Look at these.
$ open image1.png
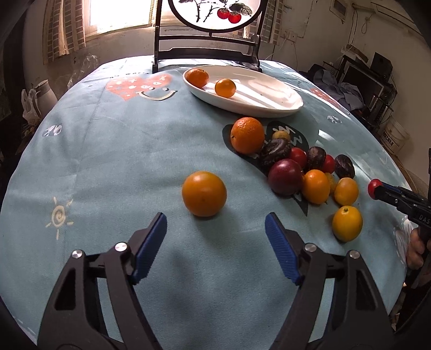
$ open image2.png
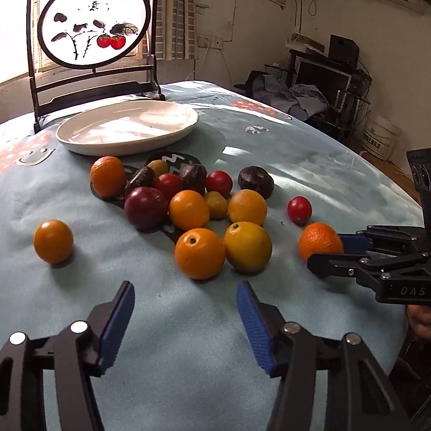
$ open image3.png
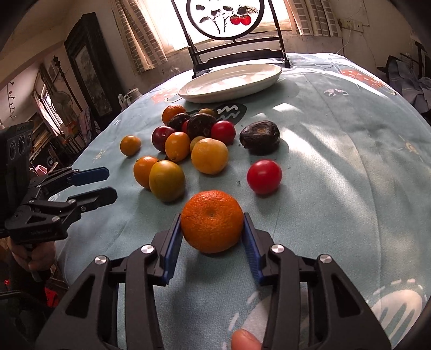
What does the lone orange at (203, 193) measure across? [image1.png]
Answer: around 1.5 inches
